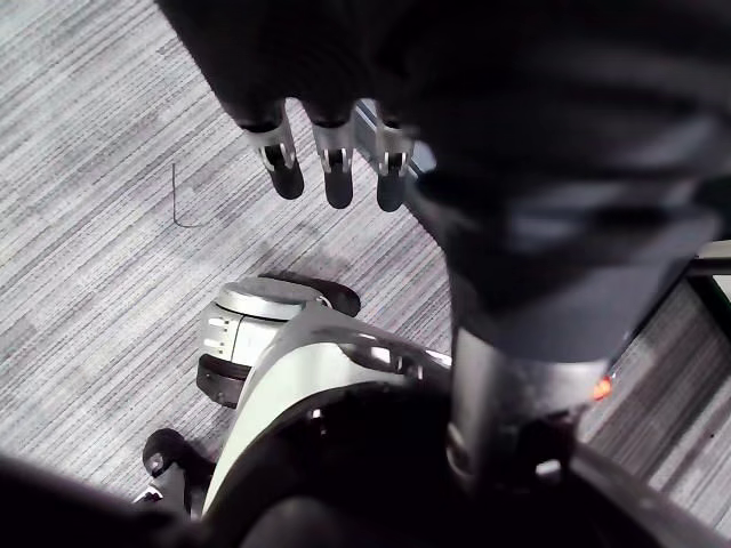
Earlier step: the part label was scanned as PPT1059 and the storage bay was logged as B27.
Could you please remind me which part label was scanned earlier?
It was PPT1059.
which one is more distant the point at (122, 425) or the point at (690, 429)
point at (690, 429)
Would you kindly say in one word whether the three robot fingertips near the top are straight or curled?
Straight
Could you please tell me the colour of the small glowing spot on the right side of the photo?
The small glowing spot is orange-red.
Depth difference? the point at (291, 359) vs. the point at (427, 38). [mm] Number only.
130
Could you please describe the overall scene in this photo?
The camera looks down past a dark robotic hand and arm towards a floor with a streaky, striped pattern. Below the hand there is a shiny white and black piece of equipment with rounded parts. A thin, dark, bent line lies on the floor to the left.
